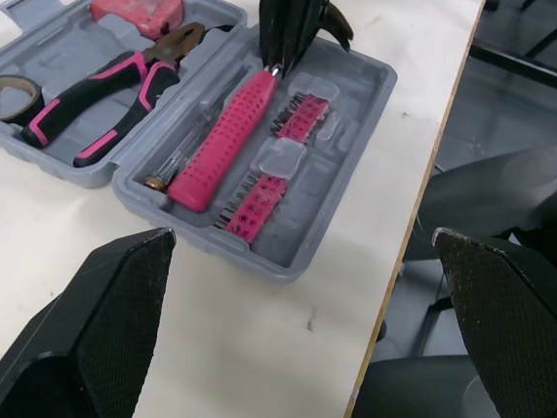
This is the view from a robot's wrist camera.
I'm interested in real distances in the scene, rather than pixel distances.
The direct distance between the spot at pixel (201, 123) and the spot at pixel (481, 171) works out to 319mm.
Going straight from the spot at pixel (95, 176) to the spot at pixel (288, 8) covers 159mm.
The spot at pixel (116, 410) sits 66mm from the camera.
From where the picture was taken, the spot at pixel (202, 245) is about 207mm away.
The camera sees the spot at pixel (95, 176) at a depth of 220mm.
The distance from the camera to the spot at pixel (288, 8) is 248mm.
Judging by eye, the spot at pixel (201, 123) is 253mm from the camera.
